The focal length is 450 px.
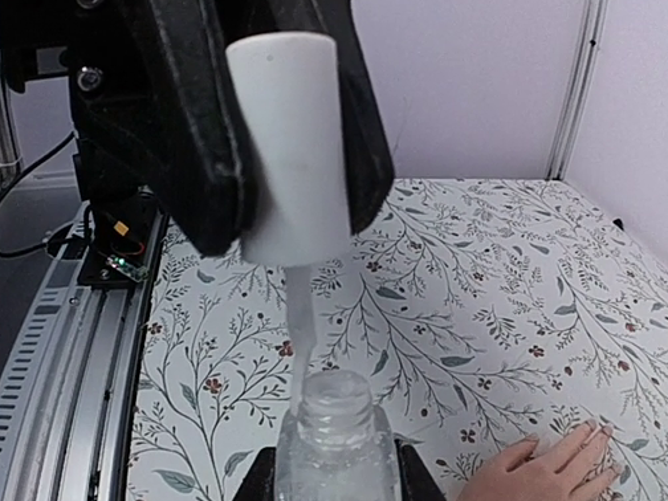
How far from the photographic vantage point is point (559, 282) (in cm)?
51.8

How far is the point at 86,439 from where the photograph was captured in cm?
29.5

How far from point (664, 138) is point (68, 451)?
856mm

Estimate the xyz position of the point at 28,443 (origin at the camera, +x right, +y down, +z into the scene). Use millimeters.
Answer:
(-241, 155, 279)

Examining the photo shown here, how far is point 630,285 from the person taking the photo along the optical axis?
0.521m

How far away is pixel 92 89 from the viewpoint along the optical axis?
88 millimetres

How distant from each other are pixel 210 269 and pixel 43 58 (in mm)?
404

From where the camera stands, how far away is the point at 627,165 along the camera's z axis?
664 mm

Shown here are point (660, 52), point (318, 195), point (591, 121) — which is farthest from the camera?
point (591, 121)

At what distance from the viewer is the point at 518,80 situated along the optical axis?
732 millimetres

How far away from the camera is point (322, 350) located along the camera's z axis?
0.407 meters

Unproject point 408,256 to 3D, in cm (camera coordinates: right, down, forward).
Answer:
(9.1, 0.7, 54.4)

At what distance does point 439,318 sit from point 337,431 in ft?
1.319

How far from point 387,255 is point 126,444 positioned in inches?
14.19

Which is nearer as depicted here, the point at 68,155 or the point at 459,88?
the point at 68,155

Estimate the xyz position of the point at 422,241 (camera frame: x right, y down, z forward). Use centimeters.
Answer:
(11.3, -1.1, 57.5)

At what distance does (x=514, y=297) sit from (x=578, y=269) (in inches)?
5.25

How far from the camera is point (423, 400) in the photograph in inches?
14.40

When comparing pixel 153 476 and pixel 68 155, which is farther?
pixel 68 155

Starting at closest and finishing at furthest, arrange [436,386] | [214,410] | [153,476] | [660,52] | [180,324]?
[153,476] → [214,410] → [436,386] → [180,324] → [660,52]

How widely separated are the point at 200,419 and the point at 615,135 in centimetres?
78.1

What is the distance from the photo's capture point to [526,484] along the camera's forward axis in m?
0.269

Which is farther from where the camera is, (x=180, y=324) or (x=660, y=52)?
(x=660, y=52)
